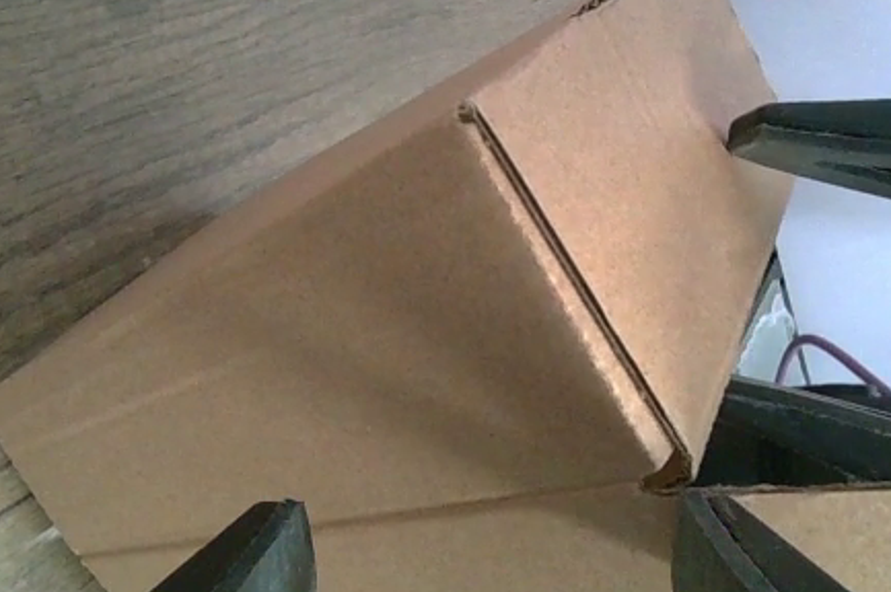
Which direction along the image's vertical axis must the gripper shift to point at the box @ column 461, row 336?
up
Teleop check — nudging the hand 1.3 inches forward, would it still be short of the box @ column 461, row 336? Yes or no?
No
